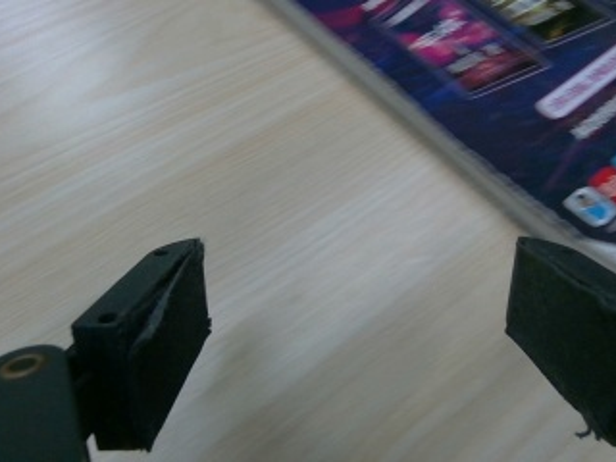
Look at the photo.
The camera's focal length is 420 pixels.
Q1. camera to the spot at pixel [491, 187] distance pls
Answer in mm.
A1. 138

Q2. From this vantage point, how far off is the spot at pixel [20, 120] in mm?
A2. 161

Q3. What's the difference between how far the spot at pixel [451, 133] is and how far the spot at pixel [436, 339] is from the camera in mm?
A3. 26

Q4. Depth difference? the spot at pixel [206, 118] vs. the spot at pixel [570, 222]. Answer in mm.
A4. 31

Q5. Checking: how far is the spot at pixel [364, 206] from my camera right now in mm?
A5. 142

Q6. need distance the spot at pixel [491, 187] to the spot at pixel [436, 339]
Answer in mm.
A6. 55

